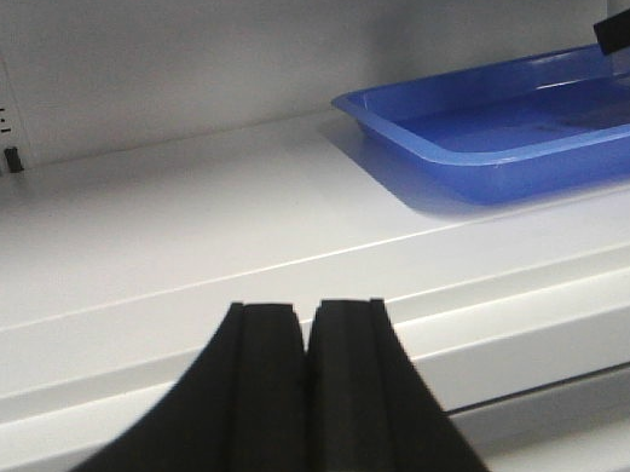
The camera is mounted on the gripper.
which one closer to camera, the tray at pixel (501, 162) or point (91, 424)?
Point (91, 424) is closer.
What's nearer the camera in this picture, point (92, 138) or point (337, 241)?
Point (337, 241) is closest.
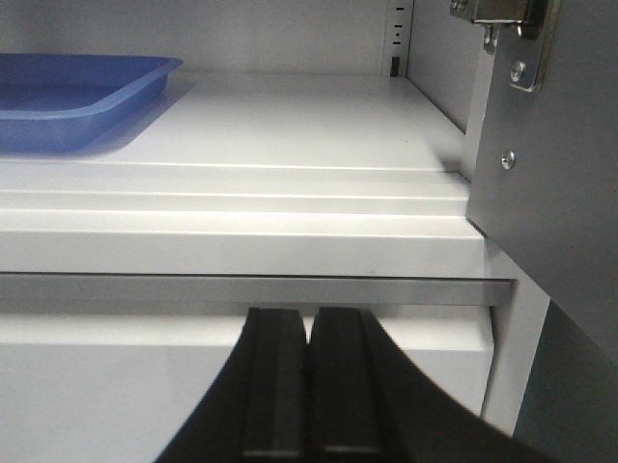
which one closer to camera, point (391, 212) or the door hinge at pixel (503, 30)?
The door hinge at pixel (503, 30) is closer.
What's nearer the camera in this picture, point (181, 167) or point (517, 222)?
Point (517, 222) is closest.
